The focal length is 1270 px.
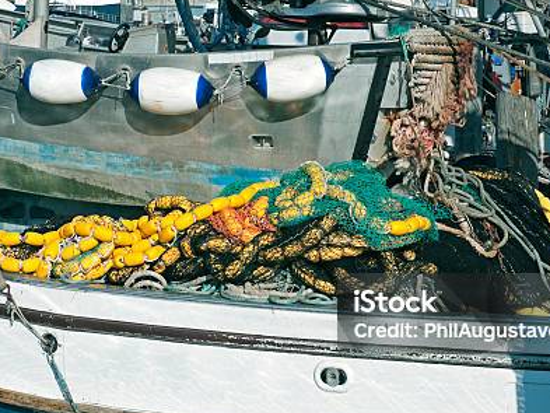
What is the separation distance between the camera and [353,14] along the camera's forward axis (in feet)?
46.7

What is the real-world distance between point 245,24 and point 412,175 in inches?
313

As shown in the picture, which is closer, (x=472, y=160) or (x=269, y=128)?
(x=472, y=160)

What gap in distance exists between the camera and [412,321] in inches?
287

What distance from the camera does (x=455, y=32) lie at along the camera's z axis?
8.09m

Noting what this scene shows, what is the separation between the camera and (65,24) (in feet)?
62.0

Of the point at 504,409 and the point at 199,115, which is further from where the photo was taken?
the point at 199,115

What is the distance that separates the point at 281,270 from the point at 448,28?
185 cm

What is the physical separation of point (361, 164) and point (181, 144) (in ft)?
21.4

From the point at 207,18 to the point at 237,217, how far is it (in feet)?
70.8

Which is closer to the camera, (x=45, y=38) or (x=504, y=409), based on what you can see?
(x=504, y=409)

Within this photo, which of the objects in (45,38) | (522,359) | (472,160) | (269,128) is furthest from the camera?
(45,38)

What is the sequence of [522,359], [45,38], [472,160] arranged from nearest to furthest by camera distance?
[522,359], [472,160], [45,38]

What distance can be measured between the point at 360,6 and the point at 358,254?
7169mm

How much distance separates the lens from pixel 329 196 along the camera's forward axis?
25.6ft

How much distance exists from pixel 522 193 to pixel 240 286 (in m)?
2.00

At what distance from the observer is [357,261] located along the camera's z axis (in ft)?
25.2

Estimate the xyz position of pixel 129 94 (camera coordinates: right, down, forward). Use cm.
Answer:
(-164, -126, 1435)

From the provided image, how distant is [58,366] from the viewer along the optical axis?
801cm

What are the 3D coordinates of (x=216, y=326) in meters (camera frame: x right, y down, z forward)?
(-0.35, 0.72, 7.56)

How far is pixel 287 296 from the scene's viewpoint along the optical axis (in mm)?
7567

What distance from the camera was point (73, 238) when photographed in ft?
28.4

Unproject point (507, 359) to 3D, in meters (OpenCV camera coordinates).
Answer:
(1.30, 0.85, 7.13)
